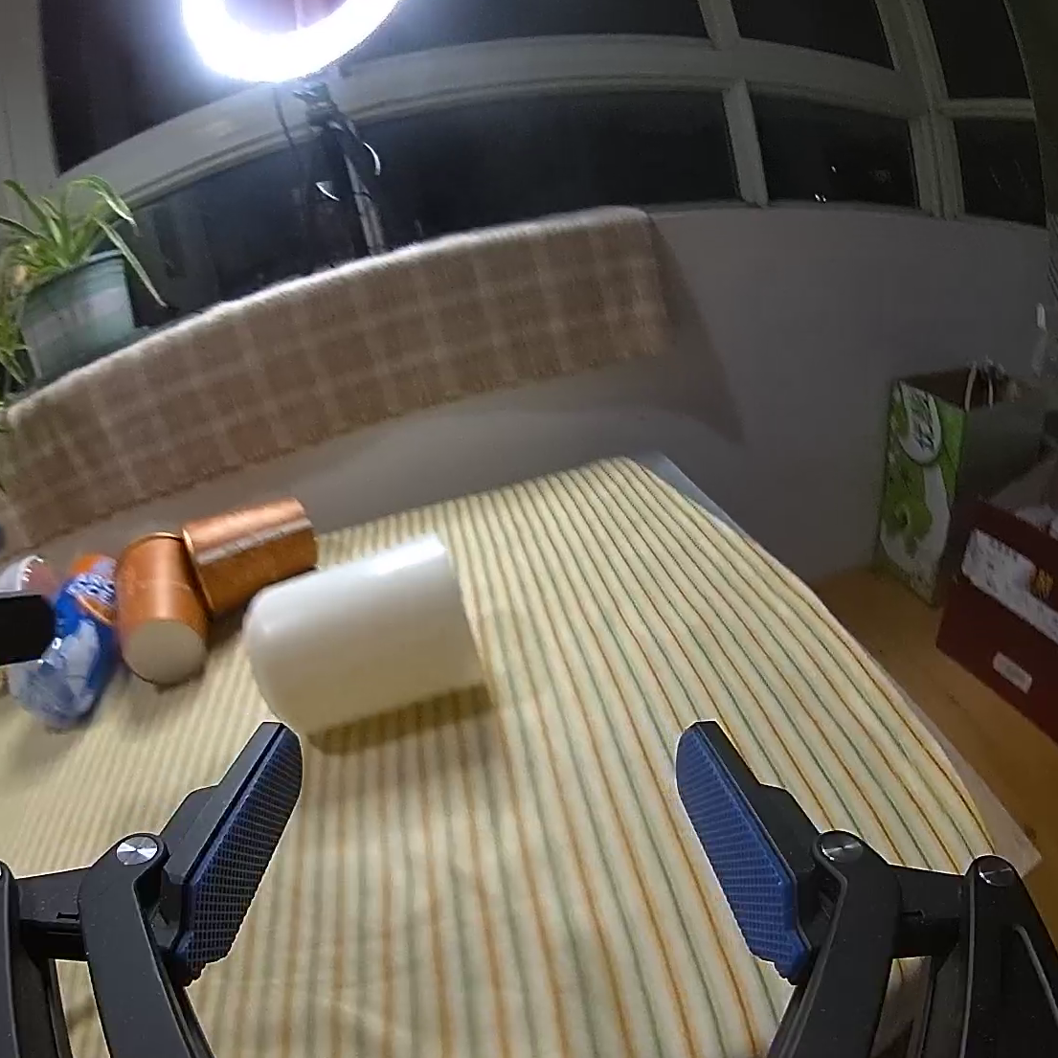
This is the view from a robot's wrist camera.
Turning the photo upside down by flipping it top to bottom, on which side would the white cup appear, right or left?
left
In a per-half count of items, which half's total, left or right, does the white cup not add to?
right
